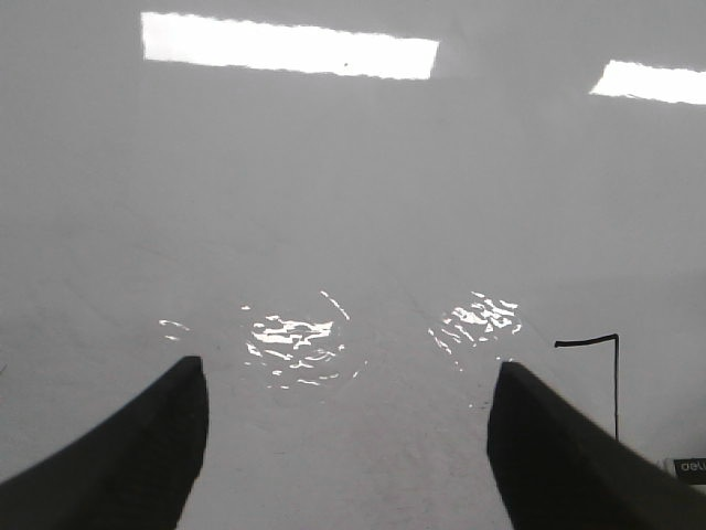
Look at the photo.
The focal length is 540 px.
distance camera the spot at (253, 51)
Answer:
26.1 cm.
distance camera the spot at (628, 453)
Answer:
8.0 cm.
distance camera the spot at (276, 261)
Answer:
25.9 cm.
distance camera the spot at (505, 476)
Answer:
10.6 cm.
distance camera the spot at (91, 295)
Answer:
22.9 cm.
